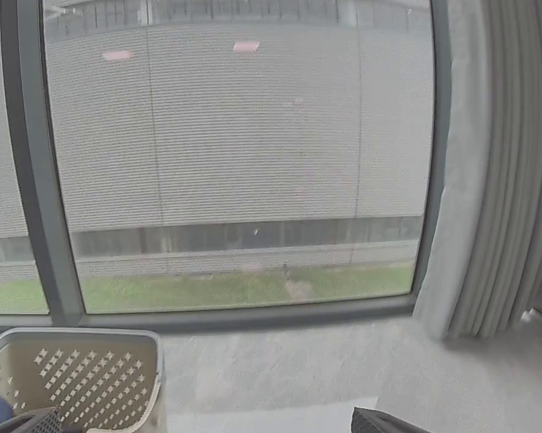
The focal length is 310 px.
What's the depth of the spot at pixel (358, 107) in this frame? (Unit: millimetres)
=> 1122 mm
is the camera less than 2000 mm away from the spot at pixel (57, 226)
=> Yes
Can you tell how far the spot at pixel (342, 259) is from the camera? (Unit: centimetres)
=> 127.5 cm
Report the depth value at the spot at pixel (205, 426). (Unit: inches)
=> 27.5 in
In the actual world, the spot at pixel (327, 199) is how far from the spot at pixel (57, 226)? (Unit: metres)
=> 0.977 m
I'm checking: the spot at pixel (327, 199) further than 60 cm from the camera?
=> Yes
